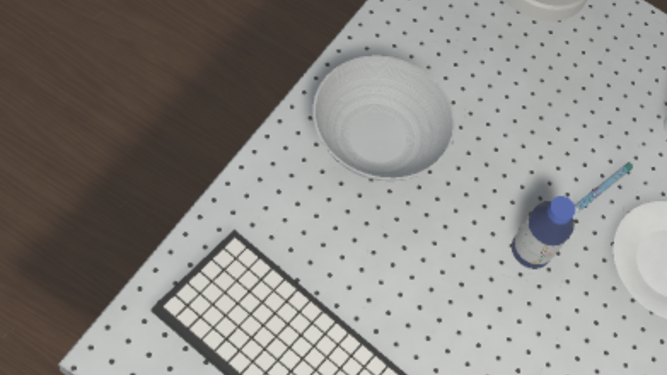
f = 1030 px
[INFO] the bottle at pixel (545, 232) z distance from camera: 1.2 meters
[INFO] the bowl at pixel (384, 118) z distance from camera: 1.3 meters
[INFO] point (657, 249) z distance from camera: 1.3 meters
